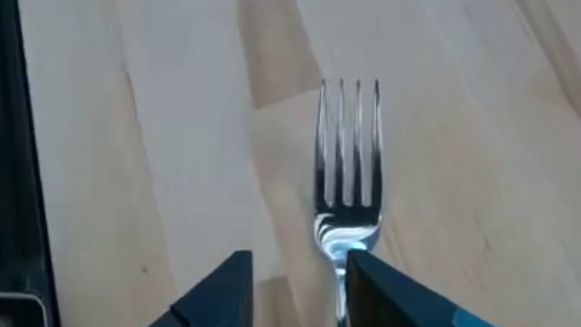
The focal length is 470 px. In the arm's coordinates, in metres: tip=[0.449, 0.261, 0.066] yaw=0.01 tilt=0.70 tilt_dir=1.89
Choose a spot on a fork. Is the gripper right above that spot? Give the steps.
Fork: at (347, 228)
Spot straight below the gripper: (333, 292)
Gap right in the image ≈ 0.006 m
Gap up in the image ≈ 0.023 m
Image right, in the arm's axes = (cos(yaw), sin(yaw)) = (cos(0.01), sin(0.01)) = (1.000, 0.010)
Image up, in the arm's axes = (-sin(yaw), cos(yaw)) = (-0.010, 1.000)
Move = gap right * image right + gap up * image up = 0.006 * (1.000, 0.010) + 0.023 * (-0.010, 1.000) = (0.006, 0.023) m
Goal = tip + move = (0.449, 0.261) + (0.006, 0.023) = (0.455, 0.284) m
Length of the move = sqrt(0.006^2 + 0.023^2) = 0.024 m
Lined up (within 0.02 m)? 0.024 >= 0.02, so no
